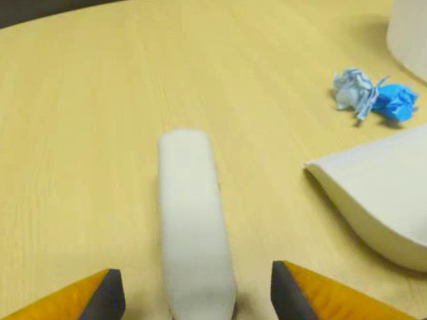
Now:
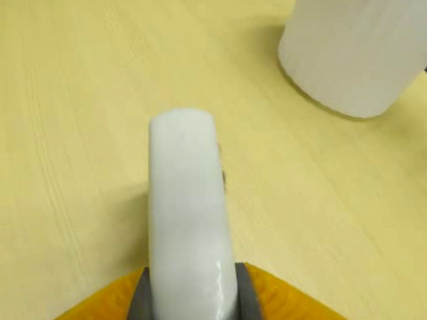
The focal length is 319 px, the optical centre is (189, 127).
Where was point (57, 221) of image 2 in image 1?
[167, 182]
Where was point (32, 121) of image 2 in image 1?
[152, 97]
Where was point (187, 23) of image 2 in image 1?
[299, 23]
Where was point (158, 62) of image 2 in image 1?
[274, 52]
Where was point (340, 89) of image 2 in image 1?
out of view
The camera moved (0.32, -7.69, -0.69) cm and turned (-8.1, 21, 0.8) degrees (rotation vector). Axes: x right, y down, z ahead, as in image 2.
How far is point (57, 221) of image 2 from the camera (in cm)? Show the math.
Same point in image 1: (167, 182)
Lens distortion: too large to triangulate
Estimated depth ≈ 25.3 cm
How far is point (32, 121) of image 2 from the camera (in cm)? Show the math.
Same point in image 1: (152, 97)
Lens distortion: too large to triangulate
Estimated depth ≈ 31.4 cm
